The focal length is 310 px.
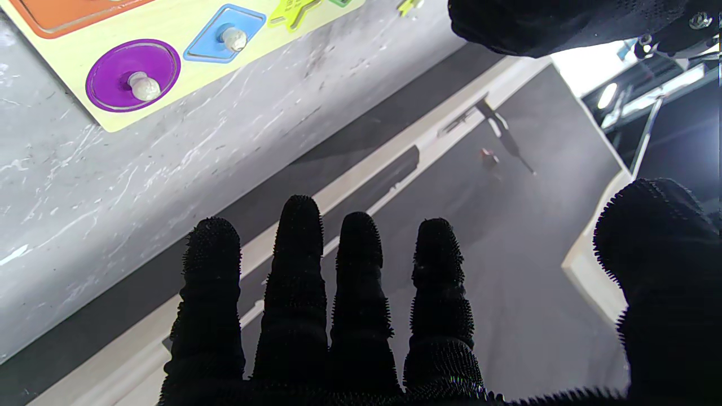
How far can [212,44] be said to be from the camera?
0.592ft

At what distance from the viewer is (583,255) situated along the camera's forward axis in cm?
83.2

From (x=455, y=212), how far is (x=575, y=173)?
1.582 feet

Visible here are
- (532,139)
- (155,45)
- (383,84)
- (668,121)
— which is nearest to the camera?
(155,45)

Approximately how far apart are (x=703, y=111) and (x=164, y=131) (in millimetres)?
4304

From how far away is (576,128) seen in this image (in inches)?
37.75

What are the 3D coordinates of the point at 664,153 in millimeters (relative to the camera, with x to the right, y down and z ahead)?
(3030, -525, 2987)

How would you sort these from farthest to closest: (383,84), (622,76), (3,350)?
(622,76)
(383,84)
(3,350)

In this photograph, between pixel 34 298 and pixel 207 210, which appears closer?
pixel 34 298

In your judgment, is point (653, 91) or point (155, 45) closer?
point (155, 45)

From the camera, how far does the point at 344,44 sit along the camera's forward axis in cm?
32.6

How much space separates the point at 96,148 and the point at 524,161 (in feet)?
2.910

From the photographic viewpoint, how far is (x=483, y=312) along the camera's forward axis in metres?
0.661

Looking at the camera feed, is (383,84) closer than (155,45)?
No

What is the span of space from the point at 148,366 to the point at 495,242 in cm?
69.0

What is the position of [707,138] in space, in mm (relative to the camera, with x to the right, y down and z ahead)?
(3198, -619, 2738)

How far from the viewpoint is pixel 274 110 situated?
33.4cm

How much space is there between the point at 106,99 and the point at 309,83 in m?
0.218

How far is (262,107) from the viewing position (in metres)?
0.309

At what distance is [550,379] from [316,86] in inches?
30.81

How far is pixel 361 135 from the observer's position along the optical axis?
0.635 meters

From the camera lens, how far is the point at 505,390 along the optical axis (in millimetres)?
632

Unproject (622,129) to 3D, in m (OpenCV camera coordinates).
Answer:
(2.986, -0.870, 3.422)
